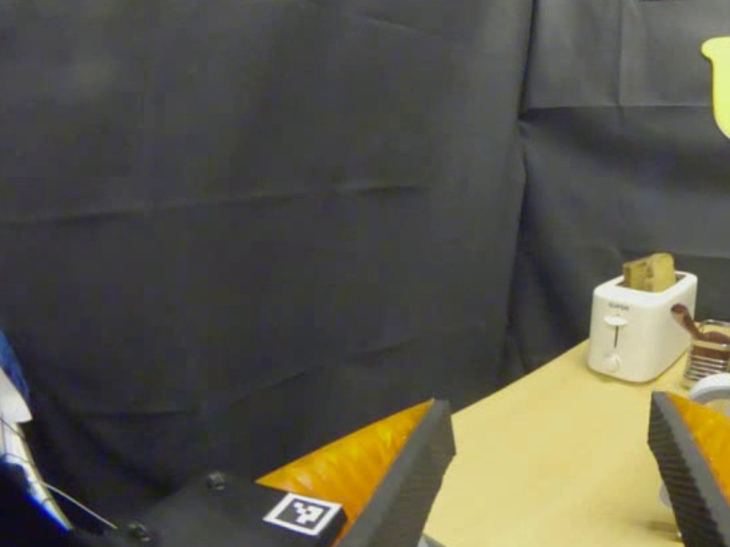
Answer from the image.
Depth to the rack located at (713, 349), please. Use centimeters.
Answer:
49.4
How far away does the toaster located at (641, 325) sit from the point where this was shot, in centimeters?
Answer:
55.5
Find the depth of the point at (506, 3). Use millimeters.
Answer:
947
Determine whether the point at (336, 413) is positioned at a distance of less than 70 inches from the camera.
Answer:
Yes.
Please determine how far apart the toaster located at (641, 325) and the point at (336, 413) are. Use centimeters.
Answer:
66.9
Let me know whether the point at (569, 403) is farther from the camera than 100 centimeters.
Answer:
No.
